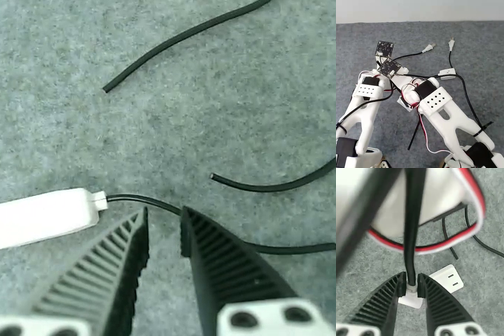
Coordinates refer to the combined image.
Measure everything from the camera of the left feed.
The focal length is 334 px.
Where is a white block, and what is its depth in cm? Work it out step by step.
Pixel: (36, 216)
Edges: (41, 194), (51, 238)
Size in the image = √((51 - 41)² + (238 - 194)²) = 45 px
Physical size ≈ 2.2 cm
Depth = focal length × physical size / size in the image = 334 × 2.2 / 45 = 16.3 cm
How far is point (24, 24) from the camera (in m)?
0.219
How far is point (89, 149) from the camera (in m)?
0.200
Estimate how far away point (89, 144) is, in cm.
20.1
